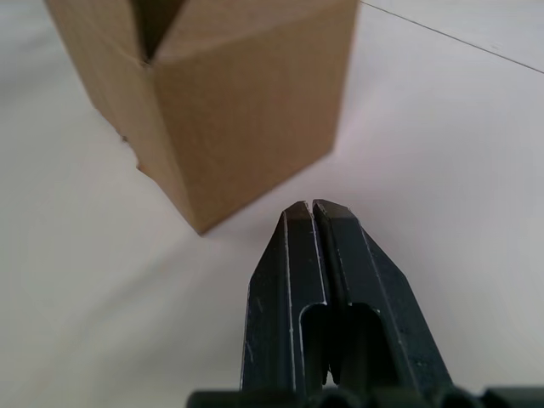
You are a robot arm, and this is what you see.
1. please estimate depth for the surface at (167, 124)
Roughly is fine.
9 cm
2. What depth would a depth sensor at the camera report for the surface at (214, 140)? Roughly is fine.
11 cm
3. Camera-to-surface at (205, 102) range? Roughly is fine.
9 cm
